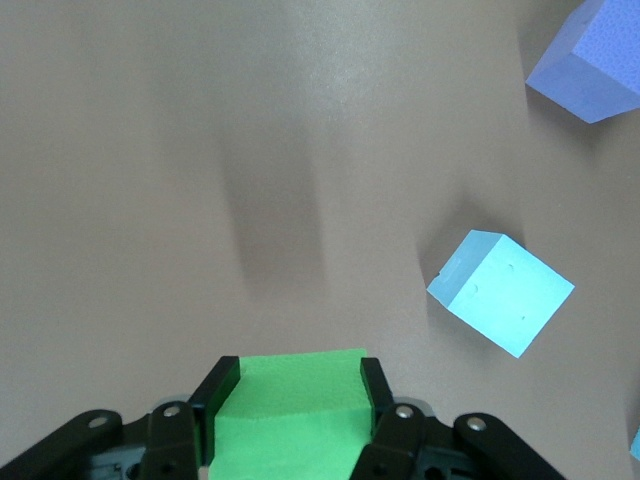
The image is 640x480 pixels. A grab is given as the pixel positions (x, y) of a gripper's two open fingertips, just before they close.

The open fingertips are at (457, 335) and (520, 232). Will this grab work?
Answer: Yes

